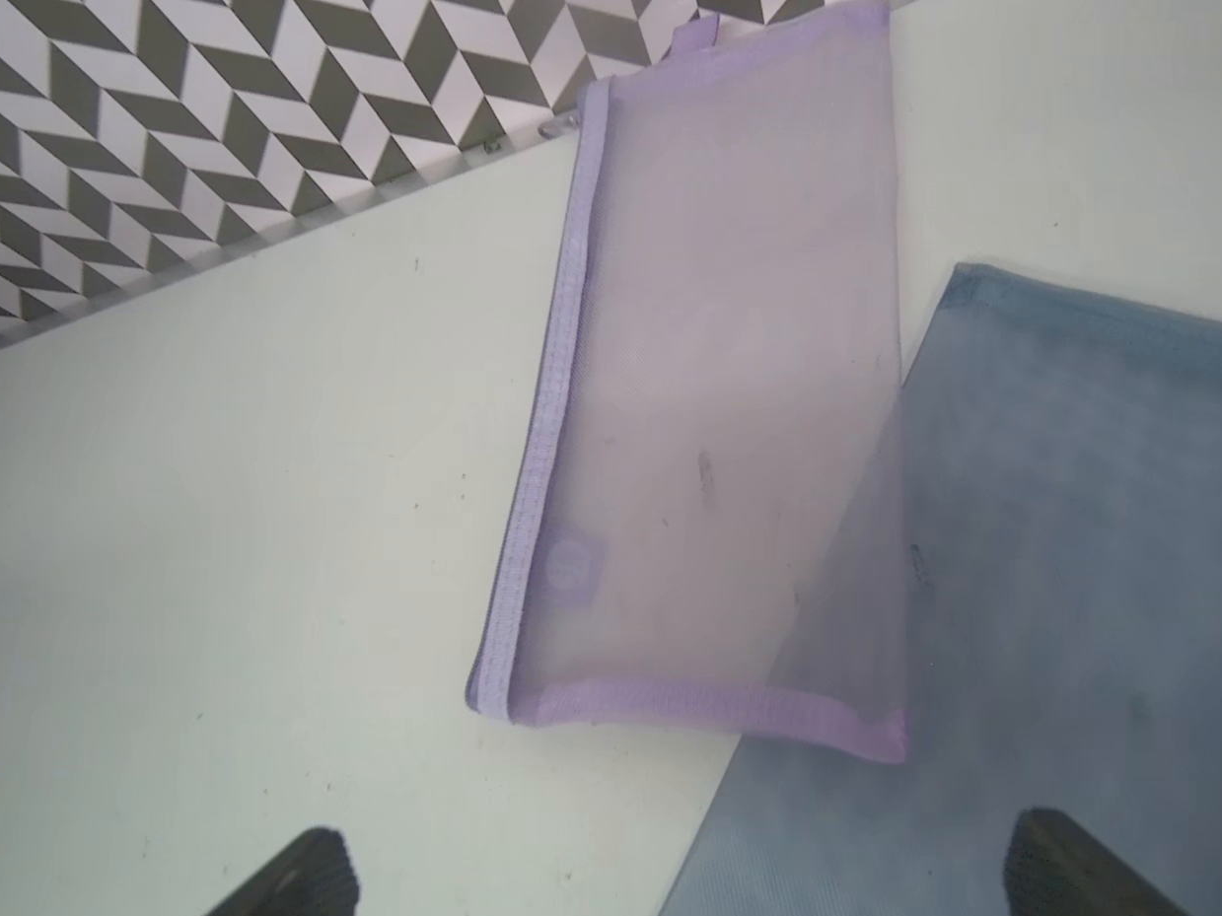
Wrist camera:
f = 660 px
Confirm or deny: the purple pencil pouch at x=706, y=398 is wider than 0.05 metres.
1. No
2. Yes
2. Yes
please estimate depth for the purple pencil pouch at x=706, y=398
1. 0.33 metres
2. 0.21 metres
2. 0.21 metres
